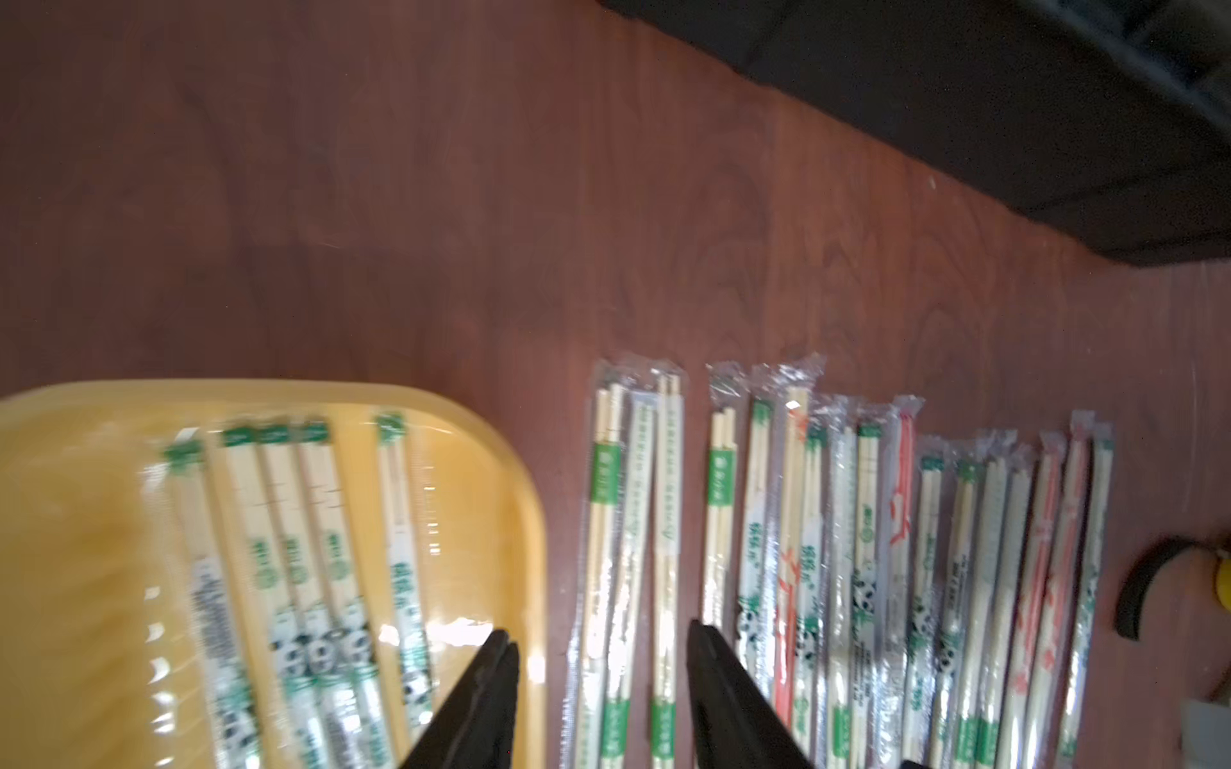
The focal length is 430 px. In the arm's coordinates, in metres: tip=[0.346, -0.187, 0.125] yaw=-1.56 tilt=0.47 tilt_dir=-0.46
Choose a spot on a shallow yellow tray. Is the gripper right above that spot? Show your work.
Shallow yellow tray: at (100, 674)
Going straight down, the gripper lands at: (557, 490)
Gap right in the image ≈ -0.168 m
Gap up in the image ≈ -0.049 m
Image right, in the arm's axes = (cos(yaw), sin(yaw)) = (cos(-1.56), sin(-1.56)) = (0.011, -1.000)
Image up, in the arm's axes = (-sin(yaw), cos(yaw)) = (1.000, 0.011)
Move = gap right × image right + gap up × image up = -0.168 × (0.011, -1.000) + (-0.049) × (1.000, 0.011) = (-0.051, 0.167) m
Target = tip + move = (0.346, -0.187) + (-0.051, 0.167) = (0.295, -0.020) m
Length of the move = √((-0.051)² + 0.167²) = 0.175 m
Lined up (within 0.02 m)? 0.175 ≥ 0.02, so no
